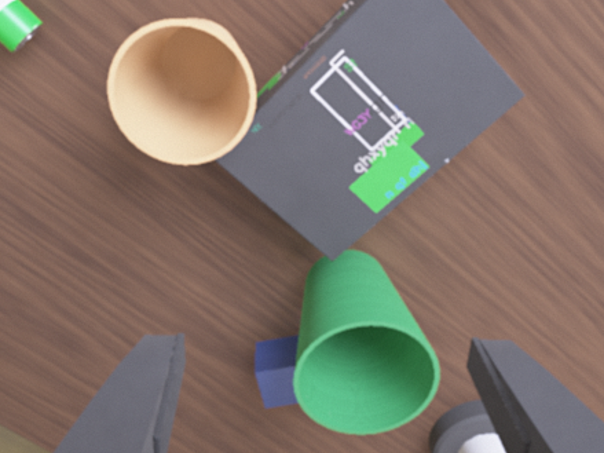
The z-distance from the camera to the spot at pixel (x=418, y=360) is 15.6 inches.
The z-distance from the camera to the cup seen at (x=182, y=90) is 15.0 inches.
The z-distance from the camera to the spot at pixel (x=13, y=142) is 15.6 inches.
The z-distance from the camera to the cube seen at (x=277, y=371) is 17.9 inches.
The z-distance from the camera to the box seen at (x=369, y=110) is 13.9 inches.
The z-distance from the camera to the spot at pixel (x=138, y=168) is 16.2 inches.
